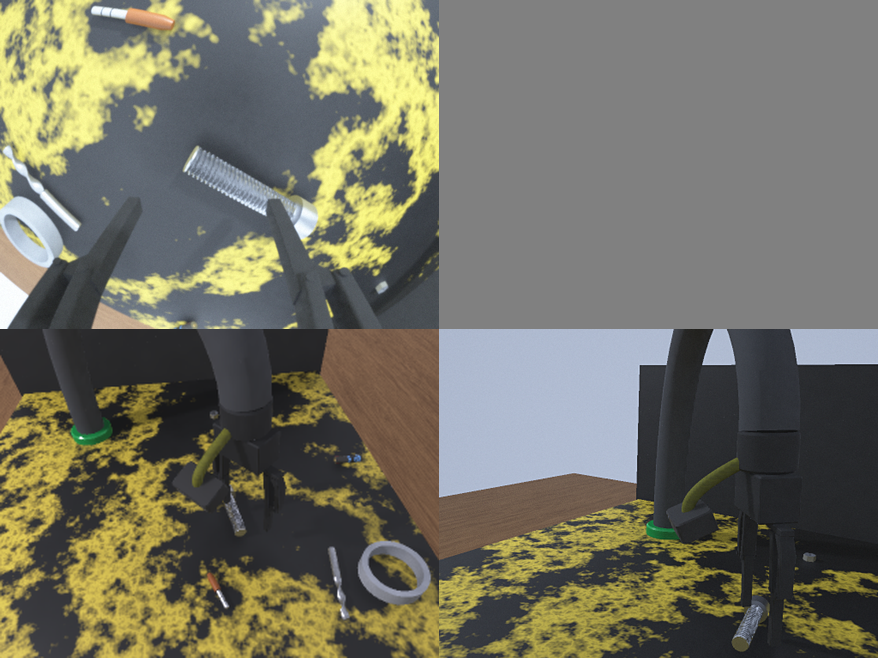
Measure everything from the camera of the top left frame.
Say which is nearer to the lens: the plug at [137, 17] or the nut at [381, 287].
The plug
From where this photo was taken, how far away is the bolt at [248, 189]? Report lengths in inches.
5.5 in
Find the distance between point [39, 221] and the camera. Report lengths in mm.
170 mm
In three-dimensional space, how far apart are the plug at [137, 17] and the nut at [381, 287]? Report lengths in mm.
443 mm
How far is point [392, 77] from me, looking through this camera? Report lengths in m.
0.125 m
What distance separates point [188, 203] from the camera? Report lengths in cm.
17.2 cm
